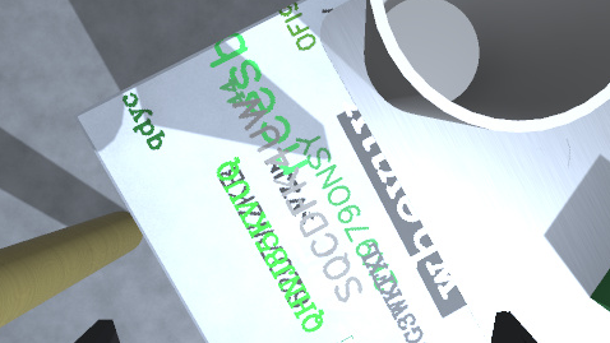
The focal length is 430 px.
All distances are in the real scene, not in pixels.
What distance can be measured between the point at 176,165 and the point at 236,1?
812 mm

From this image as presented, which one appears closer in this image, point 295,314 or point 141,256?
point 295,314

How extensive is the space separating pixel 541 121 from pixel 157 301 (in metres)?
0.964

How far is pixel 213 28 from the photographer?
3.017 ft

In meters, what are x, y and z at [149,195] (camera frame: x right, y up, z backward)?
(-0.067, -0.011, -0.192)

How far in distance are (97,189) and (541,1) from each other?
946 mm

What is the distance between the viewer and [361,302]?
0.639 ft

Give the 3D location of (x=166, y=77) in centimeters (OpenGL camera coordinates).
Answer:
(-5.9, 4.0, -19.0)

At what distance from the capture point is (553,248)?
0.636 ft

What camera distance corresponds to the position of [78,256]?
67.7 cm

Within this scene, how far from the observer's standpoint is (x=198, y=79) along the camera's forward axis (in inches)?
7.47

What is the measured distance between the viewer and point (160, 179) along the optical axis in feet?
0.629

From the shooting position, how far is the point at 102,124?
0.190 metres

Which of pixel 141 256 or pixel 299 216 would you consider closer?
pixel 299 216

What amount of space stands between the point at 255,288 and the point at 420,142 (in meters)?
0.099

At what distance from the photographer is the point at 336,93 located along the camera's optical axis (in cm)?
19.0

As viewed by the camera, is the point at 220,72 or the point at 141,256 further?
the point at 141,256
